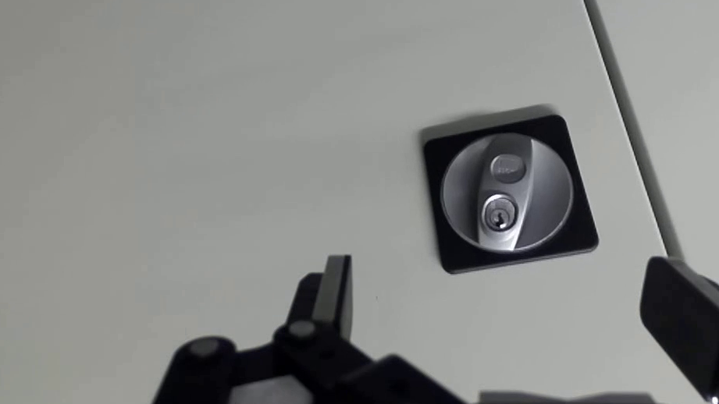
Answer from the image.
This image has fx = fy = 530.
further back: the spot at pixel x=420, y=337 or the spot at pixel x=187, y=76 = The spot at pixel x=187, y=76
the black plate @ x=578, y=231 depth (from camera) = 11.4 inches
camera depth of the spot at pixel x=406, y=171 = 13.1 inches
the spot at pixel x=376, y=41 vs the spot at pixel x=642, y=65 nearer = The spot at pixel x=642, y=65
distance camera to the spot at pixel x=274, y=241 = 13.2 inches
